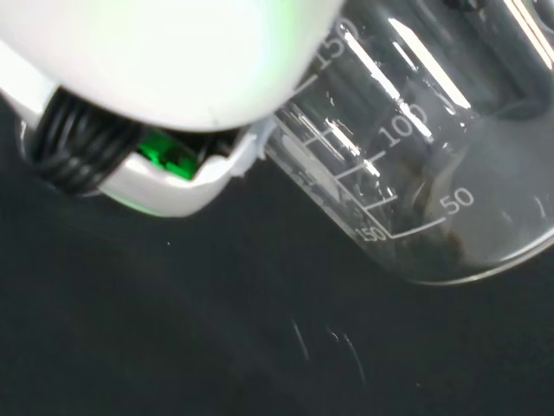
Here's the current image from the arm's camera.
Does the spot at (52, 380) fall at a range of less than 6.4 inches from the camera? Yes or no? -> no
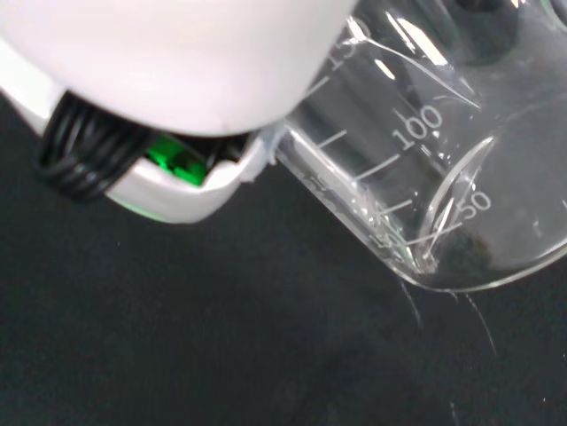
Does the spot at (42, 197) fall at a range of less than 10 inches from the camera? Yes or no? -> yes
